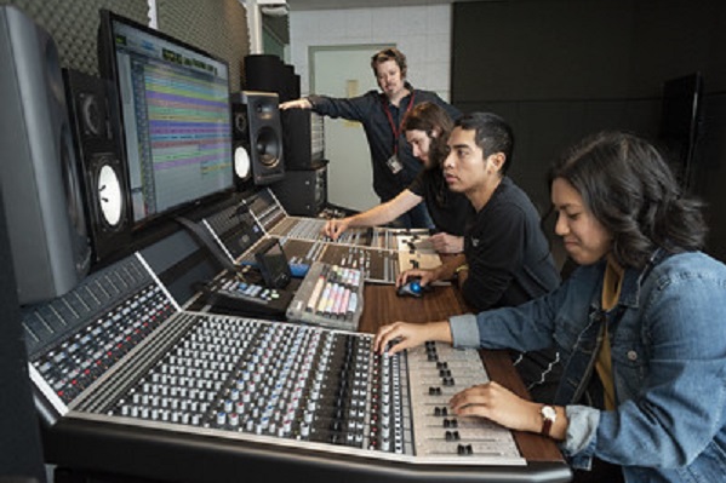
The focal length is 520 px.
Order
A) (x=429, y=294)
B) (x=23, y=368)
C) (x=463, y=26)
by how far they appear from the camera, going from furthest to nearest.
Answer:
(x=463, y=26)
(x=429, y=294)
(x=23, y=368)

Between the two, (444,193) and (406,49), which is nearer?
(444,193)

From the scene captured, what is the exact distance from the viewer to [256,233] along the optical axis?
176 cm

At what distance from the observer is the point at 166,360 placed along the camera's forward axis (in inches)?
34.3

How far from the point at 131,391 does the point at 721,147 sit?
454cm

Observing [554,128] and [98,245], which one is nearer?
[98,245]

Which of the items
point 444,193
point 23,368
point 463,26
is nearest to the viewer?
point 23,368

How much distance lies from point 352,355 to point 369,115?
2.20 m

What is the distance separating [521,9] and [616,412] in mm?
4646

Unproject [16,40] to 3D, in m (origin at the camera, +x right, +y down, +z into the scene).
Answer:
(-0.37, -0.22, 0.56)

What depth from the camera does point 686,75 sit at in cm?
410

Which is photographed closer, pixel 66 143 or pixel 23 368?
pixel 23 368

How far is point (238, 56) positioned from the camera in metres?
2.61

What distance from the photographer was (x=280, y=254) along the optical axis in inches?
55.5

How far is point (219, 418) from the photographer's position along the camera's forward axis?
725mm

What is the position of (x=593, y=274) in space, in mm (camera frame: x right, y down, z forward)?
(480, 68, 1076)

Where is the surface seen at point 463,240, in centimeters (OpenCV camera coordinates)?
(37, 0, 189)

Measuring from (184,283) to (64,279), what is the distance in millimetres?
531

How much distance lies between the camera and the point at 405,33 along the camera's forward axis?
4907mm

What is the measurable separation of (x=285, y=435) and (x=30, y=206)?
17.0 inches

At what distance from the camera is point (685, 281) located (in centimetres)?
80

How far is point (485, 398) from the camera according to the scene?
79cm

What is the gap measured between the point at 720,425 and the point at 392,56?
2348 mm
